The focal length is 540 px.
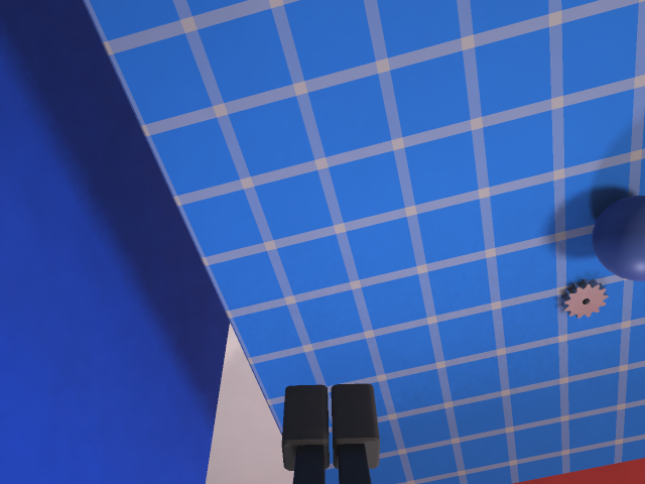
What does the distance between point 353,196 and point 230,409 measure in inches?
51.18

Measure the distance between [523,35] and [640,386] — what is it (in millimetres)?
396

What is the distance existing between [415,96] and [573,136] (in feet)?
0.419

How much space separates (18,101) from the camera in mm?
537

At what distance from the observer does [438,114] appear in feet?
1.288

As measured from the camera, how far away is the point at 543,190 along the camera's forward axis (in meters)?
0.430

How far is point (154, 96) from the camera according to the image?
0.376 m

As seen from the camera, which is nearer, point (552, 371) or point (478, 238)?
point (478, 238)

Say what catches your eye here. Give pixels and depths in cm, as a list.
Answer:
- gear (584, 297): 47.9 cm
- ball (622, 238): 39.7 cm

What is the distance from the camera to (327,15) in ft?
1.160

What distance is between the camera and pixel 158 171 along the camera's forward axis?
86.9 centimetres

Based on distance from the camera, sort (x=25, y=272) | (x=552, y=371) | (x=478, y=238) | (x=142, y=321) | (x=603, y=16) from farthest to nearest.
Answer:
1. (x=142, y=321)
2. (x=552, y=371)
3. (x=25, y=272)
4. (x=478, y=238)
5. (x=603, y=16)

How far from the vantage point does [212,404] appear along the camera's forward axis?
0.854 meters

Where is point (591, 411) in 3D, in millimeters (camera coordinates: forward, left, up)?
(574, -286, -181)

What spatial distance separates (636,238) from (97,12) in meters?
0.402

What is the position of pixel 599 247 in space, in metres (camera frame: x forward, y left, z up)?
(0.417, -0.214, -0.004)

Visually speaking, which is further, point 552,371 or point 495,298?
point 552,371

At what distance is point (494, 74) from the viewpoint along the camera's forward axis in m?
0.379
